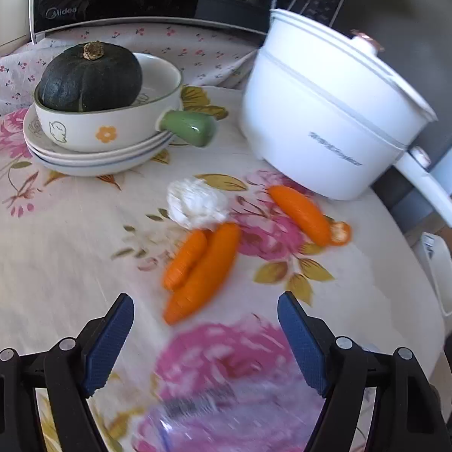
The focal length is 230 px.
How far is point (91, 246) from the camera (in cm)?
17.5
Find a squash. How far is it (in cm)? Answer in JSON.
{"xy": [95, 76], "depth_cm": 14.2}
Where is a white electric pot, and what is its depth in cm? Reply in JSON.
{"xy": [329, 114], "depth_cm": 17.3}
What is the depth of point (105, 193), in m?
0.202
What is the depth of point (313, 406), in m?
0.143
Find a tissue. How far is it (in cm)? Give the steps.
Location: (196, 206)
Edges: (168, 204), (227, 202)
Span in the image = sqrt((227 - 168)^2 + (204 - 202)^2) = 59 px
True span ≈ 4.9 cm
Depth = focal length * true span / span in the image = 230 * 4.9 / 59 = 19.1 cm
